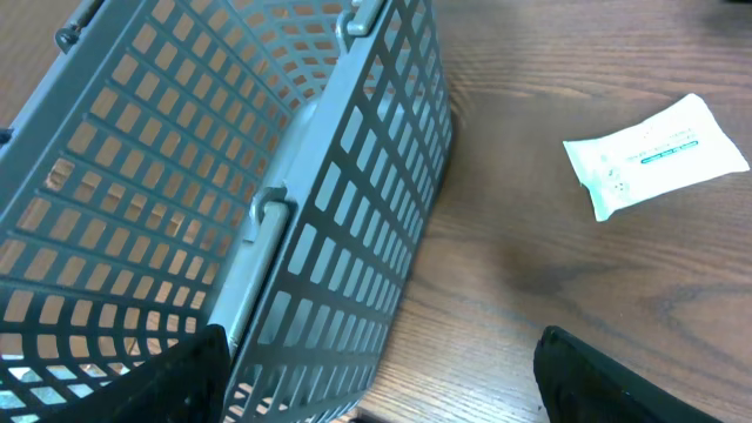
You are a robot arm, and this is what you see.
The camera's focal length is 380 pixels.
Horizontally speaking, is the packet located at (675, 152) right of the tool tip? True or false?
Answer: true
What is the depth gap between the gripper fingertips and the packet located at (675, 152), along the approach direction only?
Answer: Approx. 0.285 meters.
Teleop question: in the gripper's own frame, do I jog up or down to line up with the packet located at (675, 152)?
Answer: Down.
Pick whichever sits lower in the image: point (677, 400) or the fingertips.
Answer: Point (677, 400).
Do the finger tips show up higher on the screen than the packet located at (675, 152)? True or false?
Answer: False.
